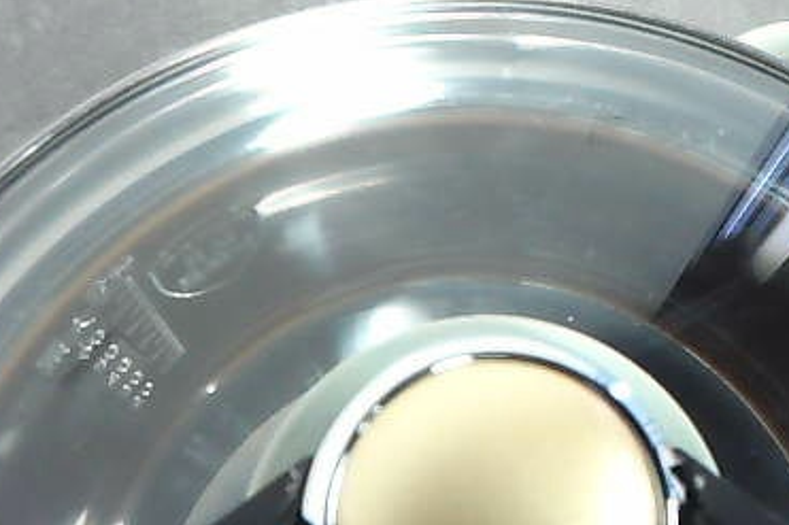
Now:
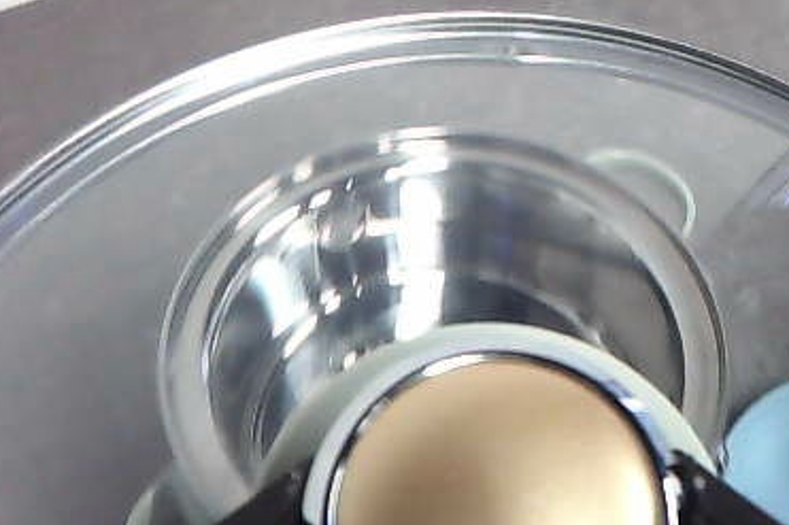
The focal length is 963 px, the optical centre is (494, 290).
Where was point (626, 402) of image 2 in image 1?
moved
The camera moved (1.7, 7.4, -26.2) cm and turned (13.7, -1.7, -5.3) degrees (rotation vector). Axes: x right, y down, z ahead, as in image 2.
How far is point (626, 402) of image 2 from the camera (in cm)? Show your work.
Match in image 1: it moved, so can't triangulate
Depth ~ 11.1 cm
